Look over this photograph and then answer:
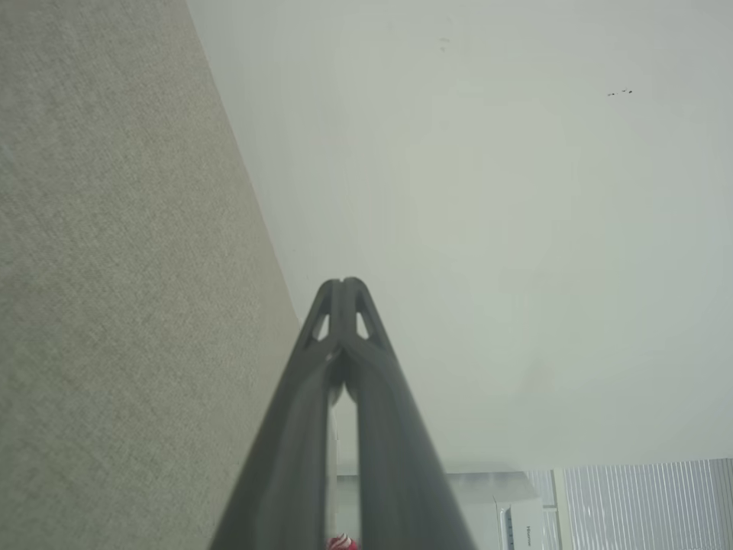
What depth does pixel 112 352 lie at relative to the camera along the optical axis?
177 mm

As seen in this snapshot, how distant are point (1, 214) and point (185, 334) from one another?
0.393 feet

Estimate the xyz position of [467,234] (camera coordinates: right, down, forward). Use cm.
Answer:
(18.2, -7.4, 67.1)

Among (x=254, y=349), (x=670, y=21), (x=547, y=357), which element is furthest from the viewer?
(x=547, y=357)

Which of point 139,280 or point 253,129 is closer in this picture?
point 139,280

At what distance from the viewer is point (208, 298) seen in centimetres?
26.1

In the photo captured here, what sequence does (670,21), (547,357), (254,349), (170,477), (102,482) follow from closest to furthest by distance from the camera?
(102,482) < (170,477) < (254,349) < (670,21) < (547,357)

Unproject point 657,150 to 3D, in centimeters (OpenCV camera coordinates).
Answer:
(45.0, -19.2, 56.4)

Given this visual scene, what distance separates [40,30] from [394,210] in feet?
1.749

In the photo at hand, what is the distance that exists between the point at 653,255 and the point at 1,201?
0.851 m

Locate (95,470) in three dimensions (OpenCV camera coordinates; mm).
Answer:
(-121, 88, 164)

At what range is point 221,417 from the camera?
0.860ft

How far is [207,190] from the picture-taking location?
27.6cm

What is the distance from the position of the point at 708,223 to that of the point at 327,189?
656 mm

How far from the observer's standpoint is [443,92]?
1.747 ft

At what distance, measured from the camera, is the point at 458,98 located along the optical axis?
1.761 ft

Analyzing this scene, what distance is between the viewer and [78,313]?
16.0cm

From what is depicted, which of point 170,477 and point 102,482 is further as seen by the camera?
point 170,477

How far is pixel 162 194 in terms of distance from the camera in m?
0.222

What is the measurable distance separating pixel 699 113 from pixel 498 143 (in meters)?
0.286

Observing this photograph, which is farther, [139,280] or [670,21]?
[670,21]

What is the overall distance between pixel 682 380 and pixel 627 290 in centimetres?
32.8

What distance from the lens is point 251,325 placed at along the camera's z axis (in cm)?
32.3
